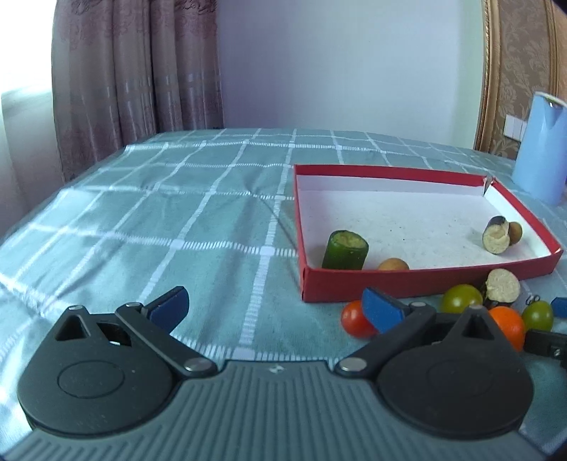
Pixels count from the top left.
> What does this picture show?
A black gripper reaches over a table with a teal checked cloth, where a red and white tray and several small round, colourful items sit near a blue jug.
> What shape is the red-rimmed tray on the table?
The tray is rectangular.
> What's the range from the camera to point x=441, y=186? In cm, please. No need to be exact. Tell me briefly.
Depth: 32 centimetres.
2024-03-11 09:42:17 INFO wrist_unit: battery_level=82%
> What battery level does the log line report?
82%
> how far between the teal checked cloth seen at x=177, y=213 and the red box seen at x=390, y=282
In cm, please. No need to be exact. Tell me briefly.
approx 23 centimetres
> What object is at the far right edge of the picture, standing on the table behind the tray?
It is a light blue jug or pitcher.
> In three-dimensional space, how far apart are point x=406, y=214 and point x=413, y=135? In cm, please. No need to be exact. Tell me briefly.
Best guess: 94 centimetres.
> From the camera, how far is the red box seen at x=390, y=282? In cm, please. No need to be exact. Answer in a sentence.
It's roughly 17 centimetres from the lens.
